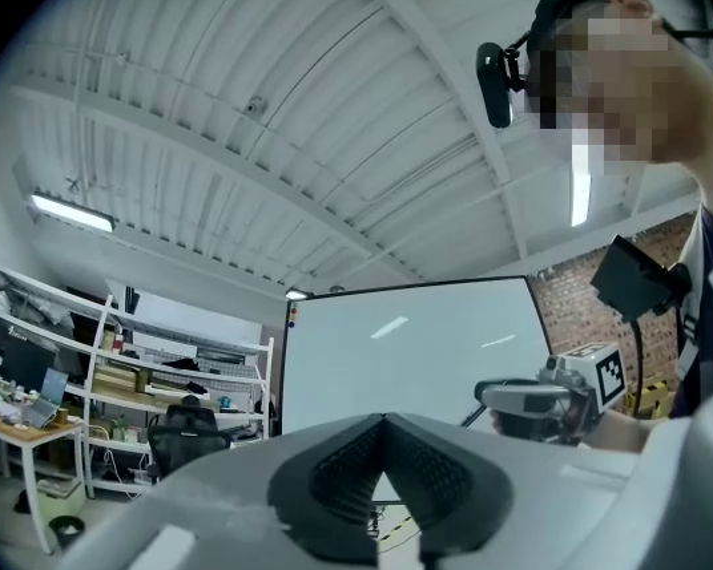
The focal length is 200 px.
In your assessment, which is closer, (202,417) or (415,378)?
(415,378)

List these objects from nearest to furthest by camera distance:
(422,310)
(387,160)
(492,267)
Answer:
(422,310)
(387,160)
(492,267)

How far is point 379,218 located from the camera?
78.42 inches

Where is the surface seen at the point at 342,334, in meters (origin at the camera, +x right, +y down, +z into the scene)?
(-0.061, 0.208, 0.832)

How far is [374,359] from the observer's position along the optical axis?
0.750 metres

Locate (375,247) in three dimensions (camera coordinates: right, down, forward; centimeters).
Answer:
(21.6, -42.6, 227.9)

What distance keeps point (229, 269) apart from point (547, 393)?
3.068 metres

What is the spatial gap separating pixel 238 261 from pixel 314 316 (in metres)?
2.113

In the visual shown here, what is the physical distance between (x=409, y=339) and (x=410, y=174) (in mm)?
1424

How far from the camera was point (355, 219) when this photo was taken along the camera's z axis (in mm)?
2003

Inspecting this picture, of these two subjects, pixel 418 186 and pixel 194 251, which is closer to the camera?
pixel 418 186

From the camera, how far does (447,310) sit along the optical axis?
2.567ft

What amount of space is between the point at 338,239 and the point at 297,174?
0.698 m

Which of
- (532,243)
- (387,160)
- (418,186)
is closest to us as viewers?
(387,160)

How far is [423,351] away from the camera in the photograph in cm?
72.1

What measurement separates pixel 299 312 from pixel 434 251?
2018 millimetres

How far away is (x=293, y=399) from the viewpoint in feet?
2.410

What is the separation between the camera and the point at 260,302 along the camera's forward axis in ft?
10.259

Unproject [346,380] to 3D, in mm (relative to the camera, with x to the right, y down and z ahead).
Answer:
(-43, 374, 731)

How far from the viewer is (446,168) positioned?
1481 mm

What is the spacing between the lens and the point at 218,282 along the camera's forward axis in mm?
2744

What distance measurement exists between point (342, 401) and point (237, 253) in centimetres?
233.3

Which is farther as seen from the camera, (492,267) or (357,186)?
(492,267)
